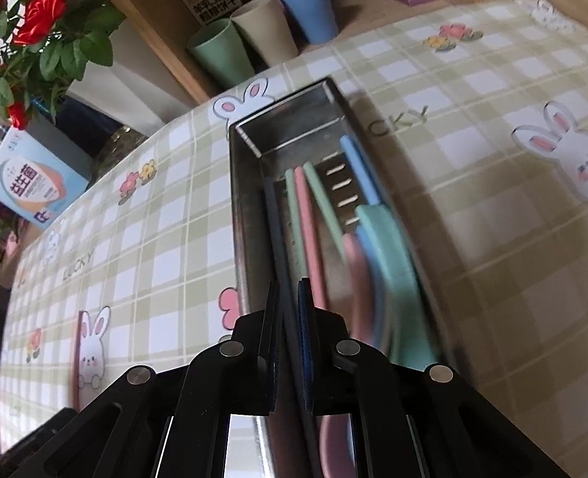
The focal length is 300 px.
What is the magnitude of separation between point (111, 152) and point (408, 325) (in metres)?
0.659

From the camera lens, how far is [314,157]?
230 millimetres

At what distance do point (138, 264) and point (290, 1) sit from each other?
0.384 m

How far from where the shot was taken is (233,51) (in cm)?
32.8

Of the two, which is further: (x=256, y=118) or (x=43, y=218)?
(x=43, y=218)

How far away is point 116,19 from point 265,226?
0.274m

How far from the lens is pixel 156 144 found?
358mm

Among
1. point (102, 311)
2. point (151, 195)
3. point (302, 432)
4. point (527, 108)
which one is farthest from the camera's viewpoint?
point (151, 195)

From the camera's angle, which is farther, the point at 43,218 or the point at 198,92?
the point at 43,218

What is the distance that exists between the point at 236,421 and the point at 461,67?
339 mm

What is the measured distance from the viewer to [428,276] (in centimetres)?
11.8

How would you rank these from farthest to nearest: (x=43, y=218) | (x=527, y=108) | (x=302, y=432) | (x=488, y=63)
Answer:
1. (x=43, y=218)
2. (x=488, y=63)
3. (x=527, y=108)
4. (x=302, y=432)

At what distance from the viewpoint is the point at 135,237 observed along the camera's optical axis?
0.953 feet

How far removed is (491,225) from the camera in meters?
0.147

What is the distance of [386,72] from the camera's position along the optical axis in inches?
9.74

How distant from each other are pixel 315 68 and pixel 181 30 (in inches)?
8.40

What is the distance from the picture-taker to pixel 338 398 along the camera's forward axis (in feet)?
0.224

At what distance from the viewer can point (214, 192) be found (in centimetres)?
26.4

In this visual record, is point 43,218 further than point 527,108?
Yes

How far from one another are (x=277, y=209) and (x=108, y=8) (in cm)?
29.1

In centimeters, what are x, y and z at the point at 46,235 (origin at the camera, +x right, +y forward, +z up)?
(-53.5, 47.4, -0.2)

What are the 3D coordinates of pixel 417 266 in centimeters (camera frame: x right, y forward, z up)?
(5.5, 12.3, -1.3)

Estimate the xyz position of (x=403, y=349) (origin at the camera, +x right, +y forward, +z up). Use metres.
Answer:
(0.047, 0.116, -0.048)
